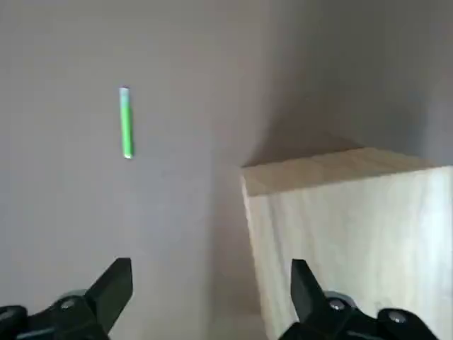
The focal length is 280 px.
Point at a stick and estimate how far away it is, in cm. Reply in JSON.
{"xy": [127, 132], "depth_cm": 53.3}
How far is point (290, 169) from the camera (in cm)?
45.8
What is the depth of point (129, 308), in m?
0.605
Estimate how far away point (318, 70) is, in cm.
51.2
